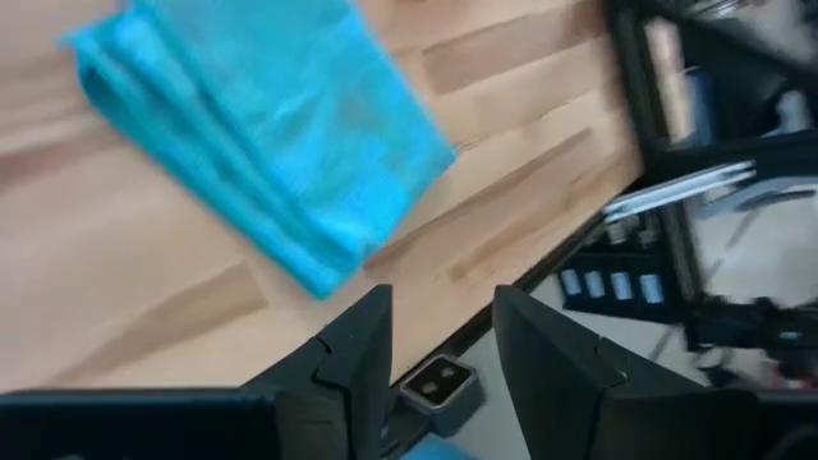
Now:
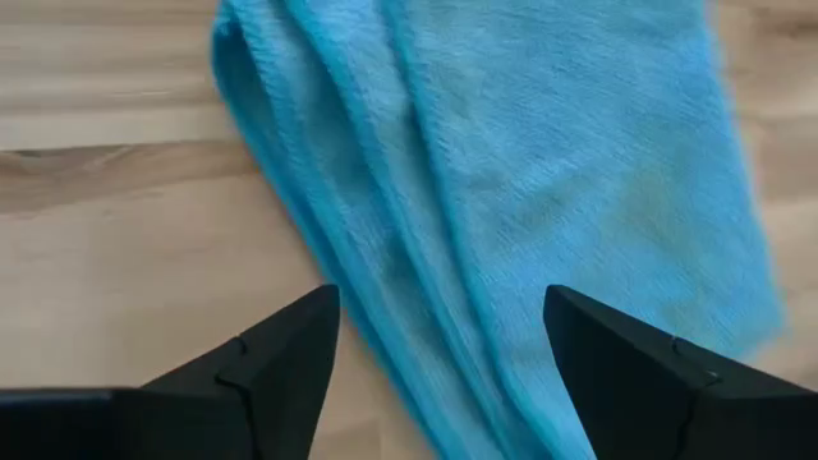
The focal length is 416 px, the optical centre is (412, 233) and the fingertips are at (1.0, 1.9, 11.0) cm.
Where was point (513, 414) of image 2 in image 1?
[318, 236]
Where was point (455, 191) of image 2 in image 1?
[242, 126]
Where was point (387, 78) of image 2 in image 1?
[181, 77]
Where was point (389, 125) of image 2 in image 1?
[191, 99]
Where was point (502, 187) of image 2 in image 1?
[268, 118]
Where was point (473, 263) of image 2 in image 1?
[266, 161]
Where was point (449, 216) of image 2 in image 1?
[243, 140]
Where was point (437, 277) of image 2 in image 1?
[250, 177]
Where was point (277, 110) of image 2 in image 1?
[128, 106]
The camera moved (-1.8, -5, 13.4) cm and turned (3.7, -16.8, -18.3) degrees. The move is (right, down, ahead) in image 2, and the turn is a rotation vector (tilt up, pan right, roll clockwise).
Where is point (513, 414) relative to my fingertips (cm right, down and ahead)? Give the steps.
Match in image 1: (318, 236)
Lens distortion: small
With the camera's turn undone = (318, 236) rotated by (-3.7, 16.8, 18.3) degrees = (439, 252)
Shift in y = 252 - 414 = -162 px
Pixels from centre = 252 - 233 = 19 px
Depth = (focal length * move down - pixels from centre * move ahead) / shift = (416 * (-5) - 19 * 13.4) / (-162) = (-2080 - 254.6) / (-162) = -2334.6 / (-162) = 14.4 cm
Right of the camera = (x - centre x) * depth / focal length = (513 - 412) * 14.4 / 416 = 3.5 cm
Down from the camera = (y - centre y) * depth / focal length = (414 - 233) * 14.4 / 416 = 6.3 cm
Offset = (right, down, depth) - fingertips = (3.5, 6.3, 14.4) - (1.0, 1.9, 11.0) = (2.5, 4.4, 3.4) cm
Between the fingers? no
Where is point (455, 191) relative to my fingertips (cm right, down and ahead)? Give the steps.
Match in image 1: (242, 126)
Lens distortion: small
With the camera's turn undone = (242, 126) rotated by (-3.7, 16.8, 18.3) degrees = (406, 134)
Shift in y = 134 - 191 = -57 px
Pixels from centre = 134 - 233 = -99 px
Depth = (focal length * move down - pixels from centre * move ahead) / shift = (416 * (-5) - (-99) * 13.4) / (-57) = (-2080 - (-1326.6)) / (-57) = -753.4 / (-57) = 13.2 cm
Right of the camera = (x - centre x) * depth / focal length = (455 - 412) * 13.2 / 416 = 1.4 cm
Down from the camera = (y - centre y) * depth / focal length = (191 - 233) * 13.2 / 416 = -1.3 cm
Offset = (right, down, depth) - fingertips = (1.4, -1.3, 13.2) - (1.0, 1.9, 11.0) = (0.4, -3.2, 2.2) cm
Between the fingers? no
